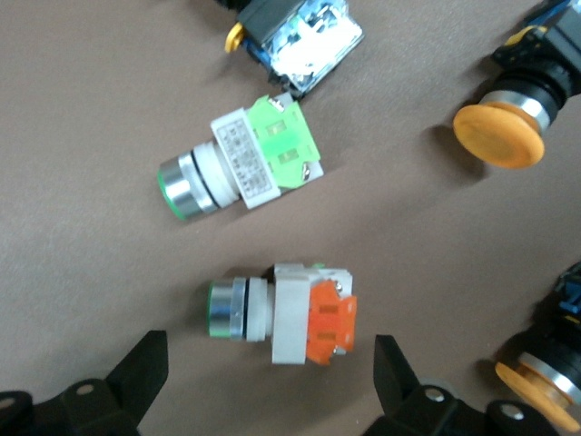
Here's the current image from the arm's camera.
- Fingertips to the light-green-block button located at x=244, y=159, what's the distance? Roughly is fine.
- The Euclidean distance from the gripper fingertips to the light-green-block button located at x=244, y=159 is 0.09 m.
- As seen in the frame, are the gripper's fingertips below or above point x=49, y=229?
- The gripper's fingertips appear below point x=49, y=229 in the frame.
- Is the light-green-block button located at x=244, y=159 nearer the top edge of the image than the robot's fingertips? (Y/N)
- Y.
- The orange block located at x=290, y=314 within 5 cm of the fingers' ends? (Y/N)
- Y
